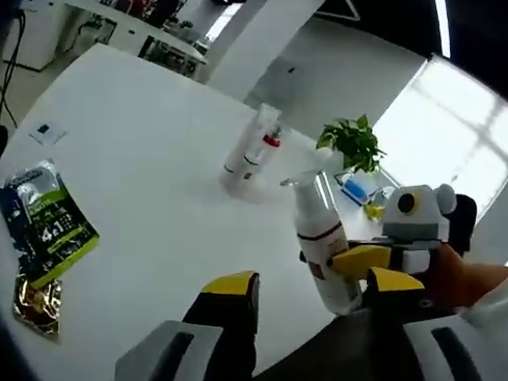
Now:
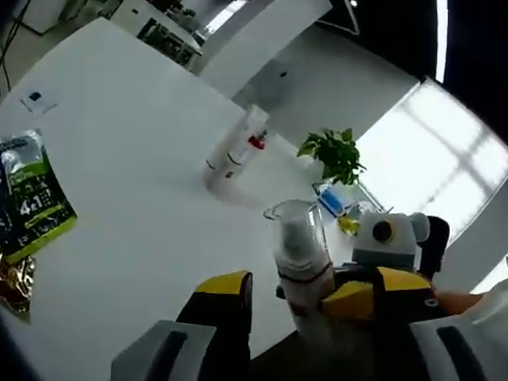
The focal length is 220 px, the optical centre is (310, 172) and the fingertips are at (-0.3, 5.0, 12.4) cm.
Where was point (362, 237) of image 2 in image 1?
[387, 214]
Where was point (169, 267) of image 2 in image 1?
[194, 273]
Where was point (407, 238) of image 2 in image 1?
[431, 208]
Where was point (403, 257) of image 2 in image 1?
[426, 228]
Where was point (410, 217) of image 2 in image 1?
[435, 190]
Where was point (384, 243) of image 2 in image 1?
[408, 214]
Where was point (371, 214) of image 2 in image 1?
[395, 193]
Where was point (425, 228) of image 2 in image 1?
[451, 200]
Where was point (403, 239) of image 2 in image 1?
[426, 209]
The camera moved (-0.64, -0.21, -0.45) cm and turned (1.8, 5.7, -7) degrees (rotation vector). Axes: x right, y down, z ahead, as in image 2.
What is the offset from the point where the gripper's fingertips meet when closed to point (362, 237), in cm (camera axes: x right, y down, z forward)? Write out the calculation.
Match in image 1: (387, 214)
Lens distortion: small
Without the rotation = (387, 214) rotated by (-1.8, -5.7, 7) degrees = (358, 228)
Shift in y = 228 - 237 = -9 px, too small to triangulate
Depth by eye ≈ 23.8 cm
Right of the camera ≈ 5.9 cm
Down from the camera ≈ 7.3 cm
From the fingertips = (right, down, depth) - fingertips = (5.9, 7.3, 23.8) - (-0.3, 5.0, 12.4) = (6.2, 2.3, 11.4) cm
Between the fingers? no
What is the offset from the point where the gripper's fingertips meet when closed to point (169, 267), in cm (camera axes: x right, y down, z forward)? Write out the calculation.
Match in image 1: (194, 273)
Lens distortion: too large to triangulate
Depth by eye ≈ 20.5 cm
Right of the camera ≈ -16.8 cm
Down from the camera ≈ 11.3 cm
From the fingertips = (right, down, depth) - fingertips = (-16.8, 11.3, 20.5) - (-0.3, 5.0, 12.4) = (-16.5, 6.3, 8.1) cm
Between the fingers? no
